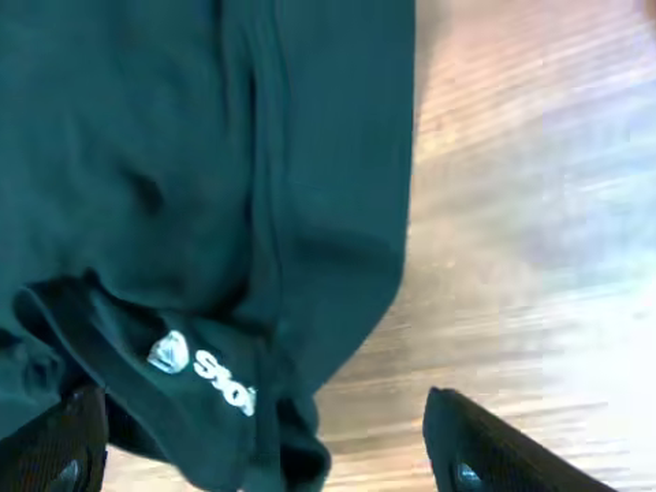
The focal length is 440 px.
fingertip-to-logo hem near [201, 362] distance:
12.0cm.
